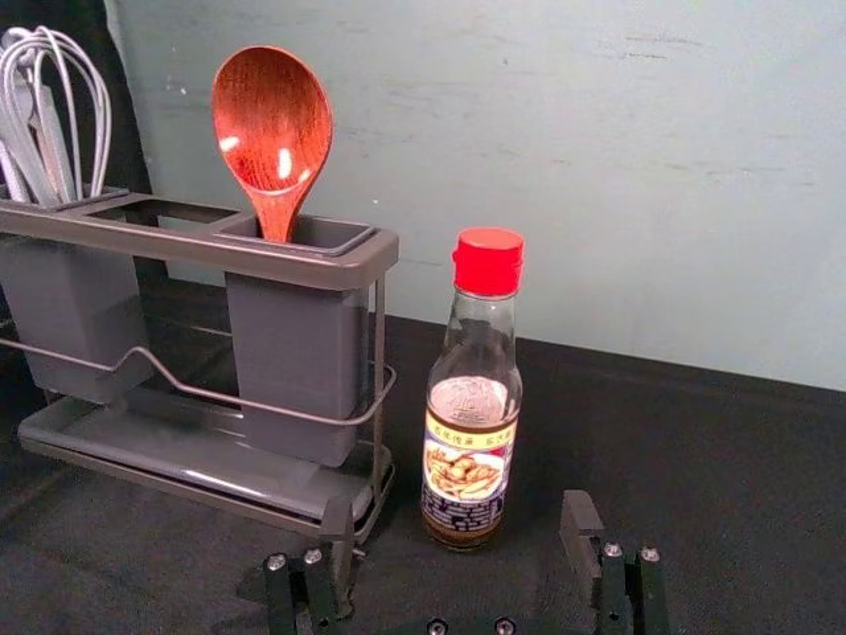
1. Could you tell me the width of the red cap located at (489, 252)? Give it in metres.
0.03 metres.
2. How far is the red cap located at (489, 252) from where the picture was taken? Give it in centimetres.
21 centimetres.
